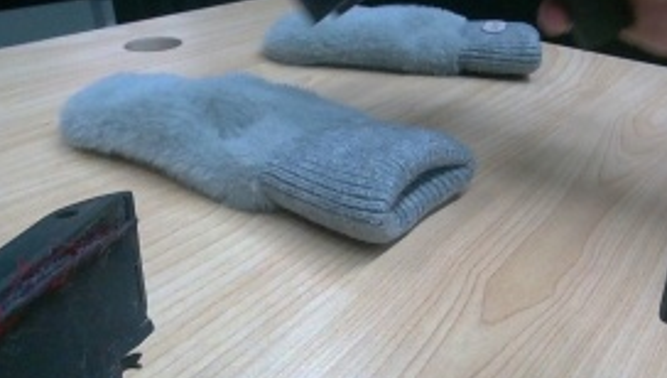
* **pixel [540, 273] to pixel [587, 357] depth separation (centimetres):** 3.7
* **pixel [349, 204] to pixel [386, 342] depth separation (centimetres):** 3.5
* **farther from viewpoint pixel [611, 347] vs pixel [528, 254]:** pixel [528, 254]
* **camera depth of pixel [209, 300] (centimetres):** 19.4
